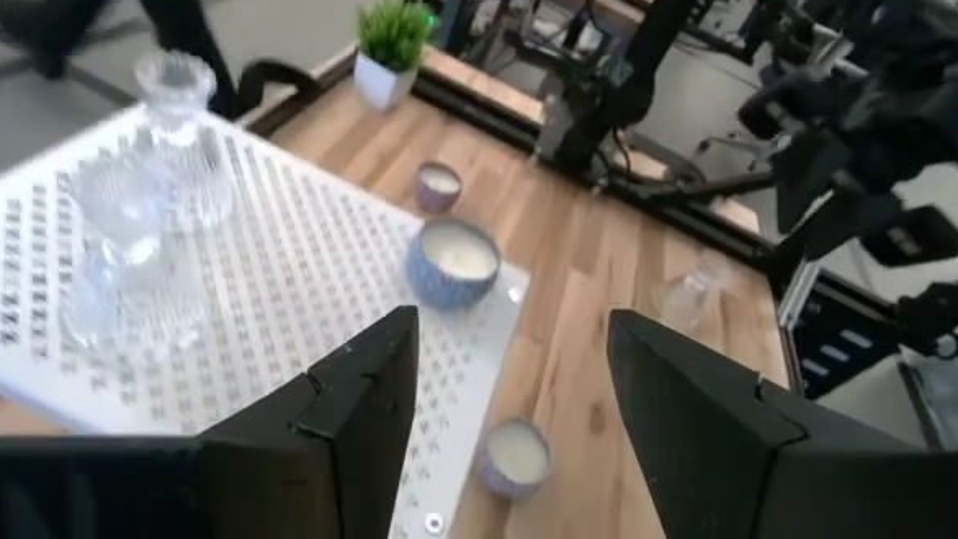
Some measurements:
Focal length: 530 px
Sweeping your gaze up the frame from its lower edge, which would you notice first, the round patterned cup @ 517,451 or the blue-patterned cup @ 455,253?
[A] the round patterned cup
[B] the blue-patterned cup
[A]
Which of the blue-patterned cup @ 455,253 or the round patterned cup @ 517,451 survives longer if the picture is cropped upward from its bottom?
[A] the round patterned cup
[B] the blue-patterned cup
[B]
